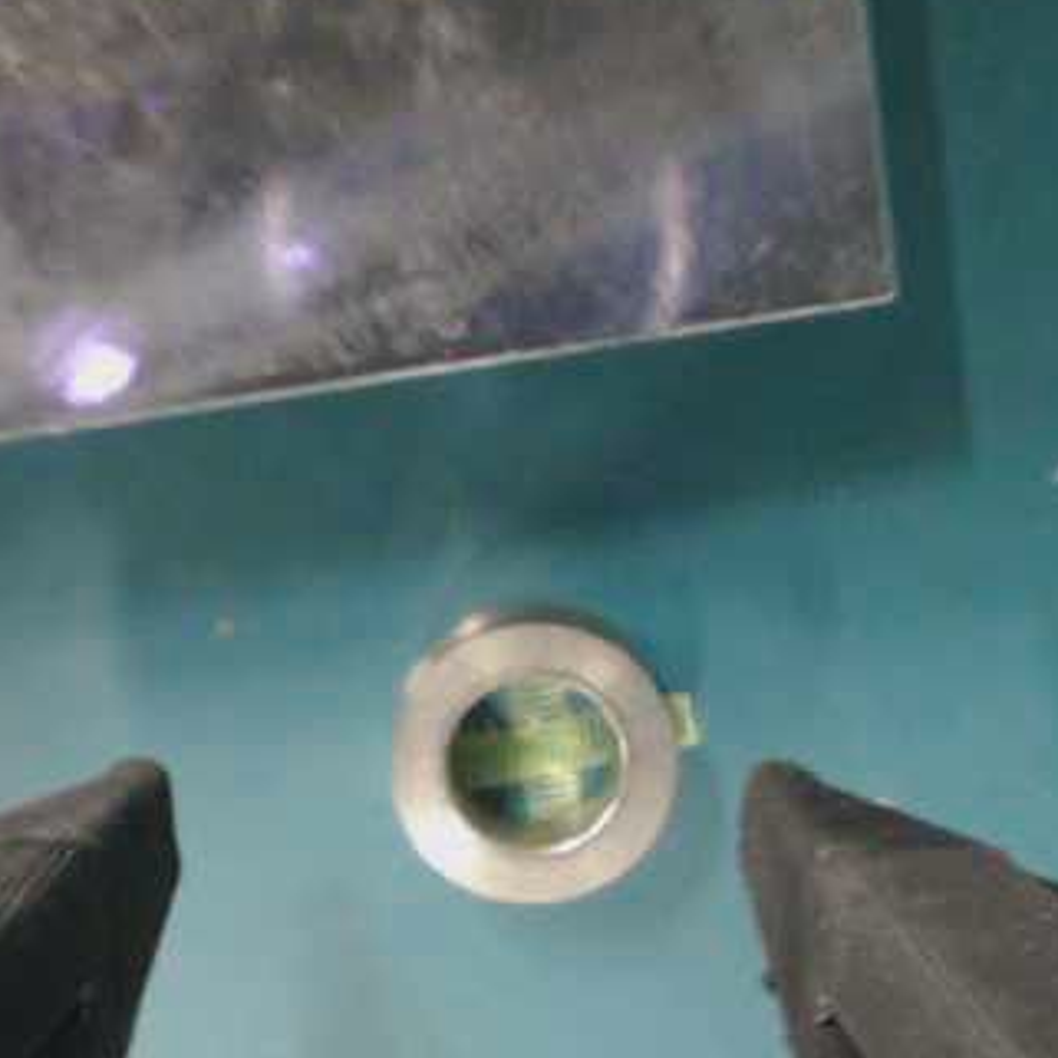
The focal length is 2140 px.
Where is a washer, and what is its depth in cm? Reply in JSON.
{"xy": [522, 647], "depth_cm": 18.3}
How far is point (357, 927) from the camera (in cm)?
19.6
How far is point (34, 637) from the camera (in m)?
0.189
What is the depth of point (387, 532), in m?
0.188
